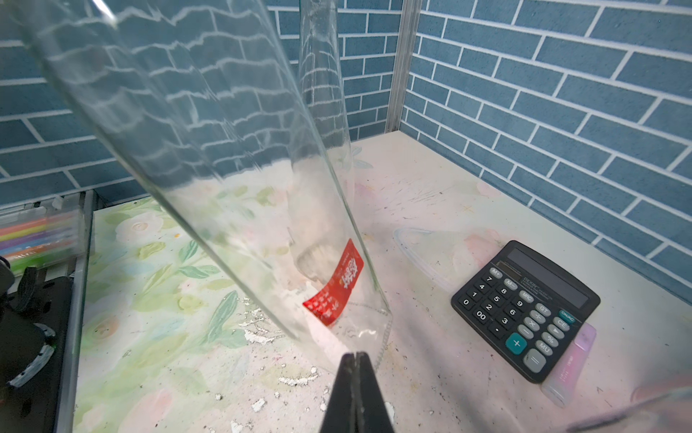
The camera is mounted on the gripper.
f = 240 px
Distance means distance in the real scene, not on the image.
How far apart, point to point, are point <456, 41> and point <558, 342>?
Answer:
59.3 cm
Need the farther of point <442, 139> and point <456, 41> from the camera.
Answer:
Point <442, 139>
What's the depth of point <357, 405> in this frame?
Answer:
6.8 cm
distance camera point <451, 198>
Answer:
51.7 cm
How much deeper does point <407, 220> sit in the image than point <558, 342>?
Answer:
17.0 cm
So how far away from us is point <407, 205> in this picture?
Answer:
49.1 cm
